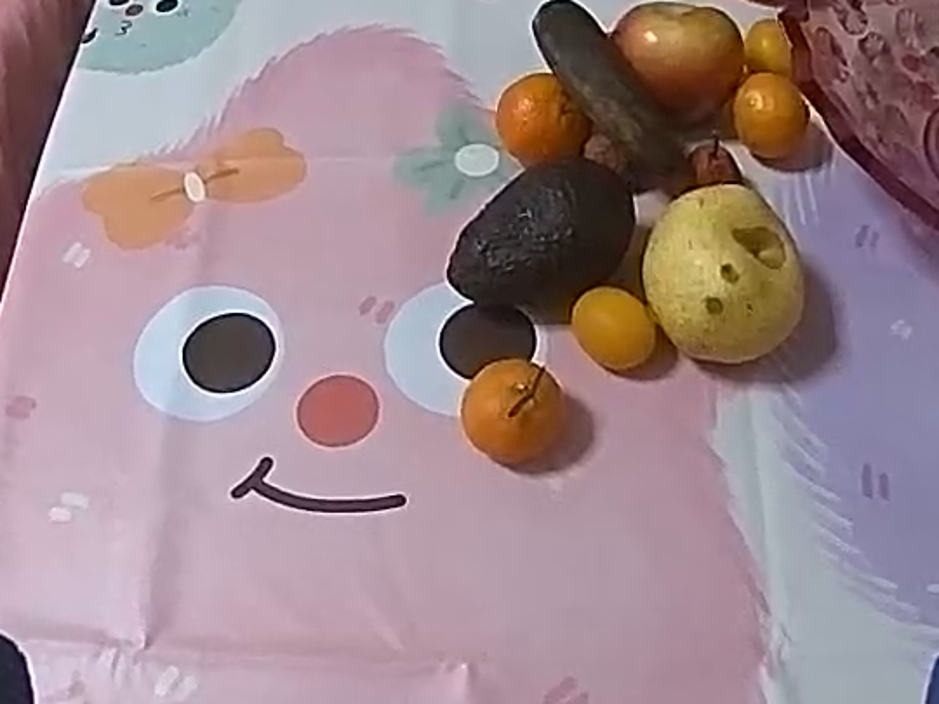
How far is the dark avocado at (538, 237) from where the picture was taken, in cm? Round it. About 43 centimeters from the camera.
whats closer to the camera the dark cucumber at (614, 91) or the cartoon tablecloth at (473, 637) It's the cartoon tablecloth.
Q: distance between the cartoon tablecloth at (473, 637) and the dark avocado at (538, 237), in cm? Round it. roughly 16 centimeters
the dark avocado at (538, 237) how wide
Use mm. Close to 77 millimeters.
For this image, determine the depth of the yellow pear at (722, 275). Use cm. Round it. That's 40 centimeters.
